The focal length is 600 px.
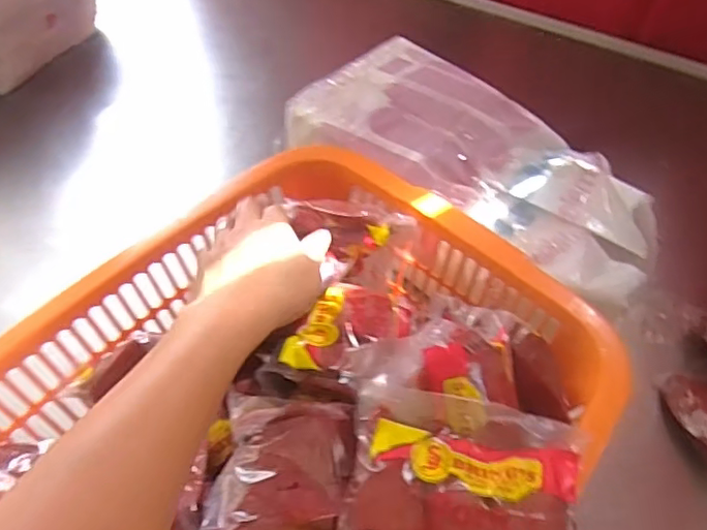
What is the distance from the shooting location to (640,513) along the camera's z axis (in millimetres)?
599

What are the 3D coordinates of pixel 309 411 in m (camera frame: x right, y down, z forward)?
(-0.029, 0.100, 0.404)

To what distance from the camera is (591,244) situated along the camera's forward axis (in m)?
0.593

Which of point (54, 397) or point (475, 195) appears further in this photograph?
point (475, 195)

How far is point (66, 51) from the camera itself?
89.9cm

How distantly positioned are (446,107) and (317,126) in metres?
0.136

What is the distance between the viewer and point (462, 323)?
1.549ft

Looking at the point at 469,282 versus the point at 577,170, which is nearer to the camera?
the point at 469,282

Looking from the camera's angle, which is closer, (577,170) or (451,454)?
(451,454)

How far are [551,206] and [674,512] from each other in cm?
33.1

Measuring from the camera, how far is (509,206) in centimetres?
61.7

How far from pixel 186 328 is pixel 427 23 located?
0.799 metres

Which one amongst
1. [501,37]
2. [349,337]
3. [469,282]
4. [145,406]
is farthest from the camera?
[501,37]

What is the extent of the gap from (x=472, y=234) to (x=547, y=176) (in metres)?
0.174

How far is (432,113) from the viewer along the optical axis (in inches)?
24.85

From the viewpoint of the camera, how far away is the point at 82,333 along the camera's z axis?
1.596ft

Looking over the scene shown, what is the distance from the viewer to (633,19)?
2.820 feet

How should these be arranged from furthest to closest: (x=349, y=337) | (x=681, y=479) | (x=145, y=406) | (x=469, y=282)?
(x=681, y=479) > (x=469, y=282) > (x=349, y=337) > (x=145, y=406)

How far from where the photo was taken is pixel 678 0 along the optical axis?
811mm

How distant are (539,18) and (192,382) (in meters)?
0.842

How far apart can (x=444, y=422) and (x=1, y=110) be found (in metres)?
0.775

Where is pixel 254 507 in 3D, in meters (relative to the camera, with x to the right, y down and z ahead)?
(-0.060, 0.148, 0.363)

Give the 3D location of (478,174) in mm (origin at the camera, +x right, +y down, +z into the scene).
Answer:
(129, -93, 619)
